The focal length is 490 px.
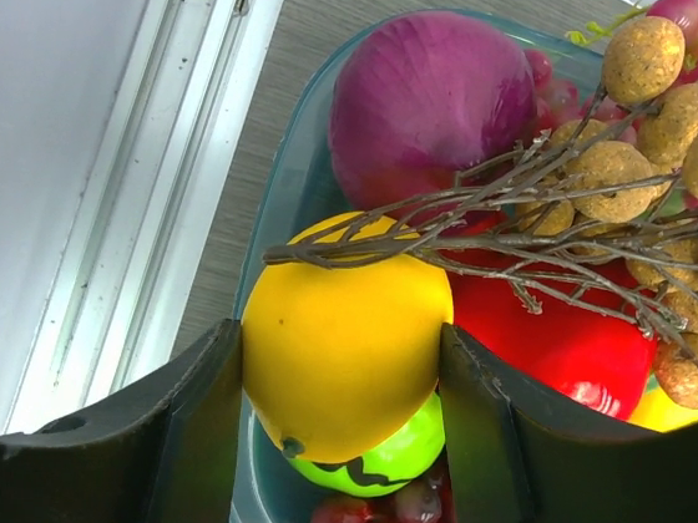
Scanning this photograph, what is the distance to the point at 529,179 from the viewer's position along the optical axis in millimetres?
136

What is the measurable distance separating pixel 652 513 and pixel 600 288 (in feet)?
0.37

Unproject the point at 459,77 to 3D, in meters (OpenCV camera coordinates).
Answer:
(0.034, -0.057, 0.153)

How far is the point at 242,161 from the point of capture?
254mm

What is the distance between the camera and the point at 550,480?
62 mm

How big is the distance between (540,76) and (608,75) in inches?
1.78

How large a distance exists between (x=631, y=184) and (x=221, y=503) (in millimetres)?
129

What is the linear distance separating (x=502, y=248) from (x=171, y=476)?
0.10 metres

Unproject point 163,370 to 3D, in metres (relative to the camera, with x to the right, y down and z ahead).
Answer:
(-0.039, 0.023, 0.102)

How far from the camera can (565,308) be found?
155mm

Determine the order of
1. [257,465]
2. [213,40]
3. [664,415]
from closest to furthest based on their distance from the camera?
[257,465], [664,415], [213,40]

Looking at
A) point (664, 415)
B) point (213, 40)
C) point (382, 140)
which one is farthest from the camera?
point (213, 40)

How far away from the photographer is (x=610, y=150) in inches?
5.35

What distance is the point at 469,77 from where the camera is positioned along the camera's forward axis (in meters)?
0.15

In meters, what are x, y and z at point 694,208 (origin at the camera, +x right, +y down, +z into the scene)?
(0.110, -0.017, 0.153)

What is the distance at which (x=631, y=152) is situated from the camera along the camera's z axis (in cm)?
13.5

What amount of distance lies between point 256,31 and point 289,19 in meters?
0.02

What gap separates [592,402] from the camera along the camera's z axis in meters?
0.15

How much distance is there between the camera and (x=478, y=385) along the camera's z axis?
0.10 meters

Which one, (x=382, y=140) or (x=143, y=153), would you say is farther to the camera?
(x=143, y=153)

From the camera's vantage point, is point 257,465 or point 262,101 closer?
point 257,465

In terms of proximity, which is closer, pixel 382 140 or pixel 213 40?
pixel 382 140

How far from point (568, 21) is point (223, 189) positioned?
22.8 cm
